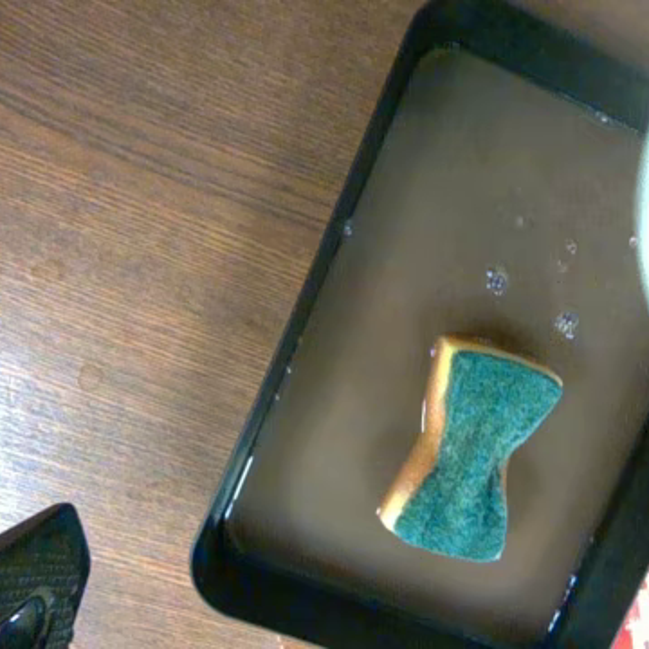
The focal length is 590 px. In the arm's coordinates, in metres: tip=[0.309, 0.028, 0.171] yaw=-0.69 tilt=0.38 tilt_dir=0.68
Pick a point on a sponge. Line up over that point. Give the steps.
Sponge: pixel (491, 393)
Spot straight below the gripper: (344, 367)
Gap right in the image ~ 0.061 m
Gap up in the image ~ -0.008 m
Image right, in the arm's axes = (cos(yaw), sin(yaw)) = (cos(-0.69), sin(-0.69)) = (0.771, -0.637)
Image up, in the arm's axes = (-sin(yaw), cos(yaw)) = (0.637, 0.771)
Move = gap right * image right + gap up * image up = 0.061 * (0.771, -0.637) + (-0.008) * (0.637, 0.771) = (0.042, -0.045) m
New position = tip + move = (0.309, 0.028) + (0.042, -0.045) = (0.351, -0.017) m
Length of the move = sqrt(0.042**2 + (-0.045)**2) = 0.062 m
Already lined up (within 0.02 m)? 0.062 >= 0.02, so no
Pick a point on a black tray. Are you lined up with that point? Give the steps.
Black tray: pixel (262, 594)
Spot straight below the gripper: (344, 367)
Gap right in the image ~ -0.037 m
Gap up in the image ~ -0.102 m
Image right, in the arm's axes = (cos(yaw), sin(yaw)) = (cos(-0.69), sin(-0.69)) = (0.771, -0.637)
Image up, in the arm's axes = (-sin(yaw), cos(yaw)) = (0.637, 0.771)
Move = gap right * image right + gap up * image up = -0.037 * (0.771, -0.637) + (-0.102) * (0.637, 0.771) = (-0.094, -0.055) m
New position = tip + move = (0.309, 0.028) + (-0.094, -0.055) = (0.215, -0.027) m
Length of the move = sqrt((-0.094)**2 + (-0.055)**2) = 0.109 m
Lined up (within 0.02 m)? 0.109 >= 0.02, so no
